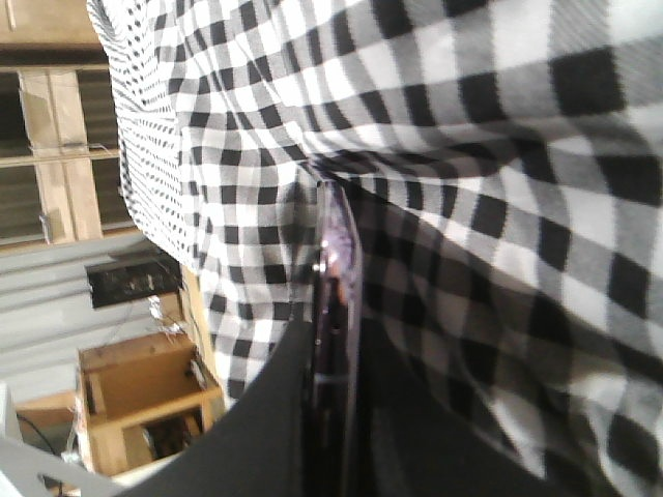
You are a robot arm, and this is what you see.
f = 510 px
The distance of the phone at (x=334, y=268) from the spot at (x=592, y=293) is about 52 mm.
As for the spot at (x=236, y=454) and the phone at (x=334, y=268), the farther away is the phone at (x=334, y=268).
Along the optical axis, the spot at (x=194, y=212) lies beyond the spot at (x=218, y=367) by 46 mm.
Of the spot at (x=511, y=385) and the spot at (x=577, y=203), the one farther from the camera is the spot at (x=511, y=385).
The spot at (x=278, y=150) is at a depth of 239 mm.
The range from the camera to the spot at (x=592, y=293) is 103 mm.
